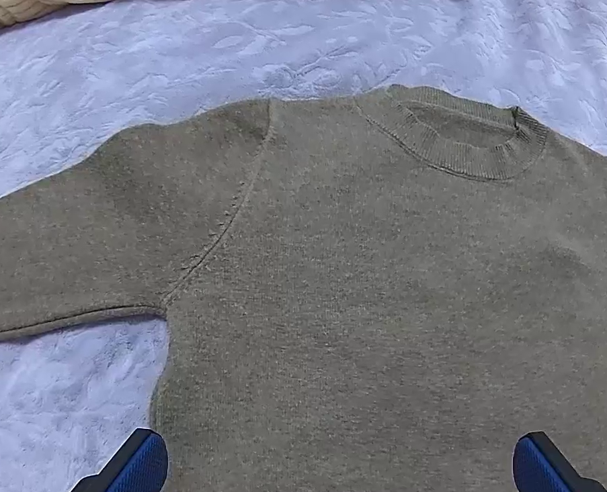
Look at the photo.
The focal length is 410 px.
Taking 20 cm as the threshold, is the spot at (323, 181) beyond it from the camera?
yes

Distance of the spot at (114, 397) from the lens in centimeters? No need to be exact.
25 cm

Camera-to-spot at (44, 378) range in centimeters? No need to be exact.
25 cm

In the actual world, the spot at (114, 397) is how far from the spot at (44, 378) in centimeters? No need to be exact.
6 cm

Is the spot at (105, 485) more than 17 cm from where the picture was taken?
no

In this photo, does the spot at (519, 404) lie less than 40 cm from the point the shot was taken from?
yes

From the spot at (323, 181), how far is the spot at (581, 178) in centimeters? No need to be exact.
24 cm

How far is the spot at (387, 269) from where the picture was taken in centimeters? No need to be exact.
28 cm

